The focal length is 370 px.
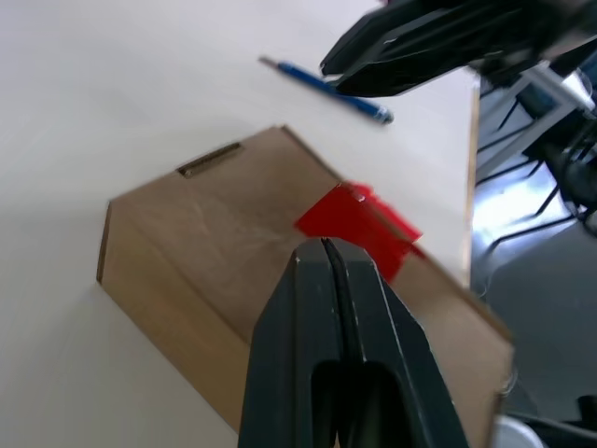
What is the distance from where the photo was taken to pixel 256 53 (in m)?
0.28

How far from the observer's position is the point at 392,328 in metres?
0.06

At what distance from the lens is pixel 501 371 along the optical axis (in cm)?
14.2

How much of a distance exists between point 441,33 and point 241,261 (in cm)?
11.2

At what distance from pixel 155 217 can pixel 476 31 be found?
135 mm

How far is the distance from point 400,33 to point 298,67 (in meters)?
0.17

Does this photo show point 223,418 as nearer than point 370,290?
No

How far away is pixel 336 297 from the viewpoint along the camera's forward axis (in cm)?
6.7

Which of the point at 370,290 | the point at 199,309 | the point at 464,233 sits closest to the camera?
the point at 370,290

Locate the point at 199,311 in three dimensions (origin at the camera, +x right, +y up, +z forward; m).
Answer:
(-0.028, -0.025, 0.104)

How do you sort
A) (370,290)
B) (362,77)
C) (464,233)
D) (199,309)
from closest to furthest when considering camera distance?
(370,290), (199,309), (362,77), (464,233)

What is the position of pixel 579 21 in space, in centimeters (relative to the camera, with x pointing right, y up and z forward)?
(10.8, 7.8, 13.9)

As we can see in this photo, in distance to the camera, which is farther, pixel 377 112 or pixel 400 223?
pixel 377 112

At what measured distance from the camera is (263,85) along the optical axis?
0.26 m

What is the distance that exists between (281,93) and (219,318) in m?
0.21

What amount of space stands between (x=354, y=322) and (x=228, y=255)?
0.190ft

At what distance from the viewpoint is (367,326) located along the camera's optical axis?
0.201ft

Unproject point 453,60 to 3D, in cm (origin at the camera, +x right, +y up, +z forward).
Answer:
(6.1, 6.5, 14.2)

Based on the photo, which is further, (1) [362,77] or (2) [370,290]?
(1) [362,77]

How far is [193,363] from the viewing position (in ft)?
0.41

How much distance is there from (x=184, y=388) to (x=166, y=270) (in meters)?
0.05

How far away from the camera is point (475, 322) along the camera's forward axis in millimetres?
151

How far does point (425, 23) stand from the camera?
13.5 centimetres
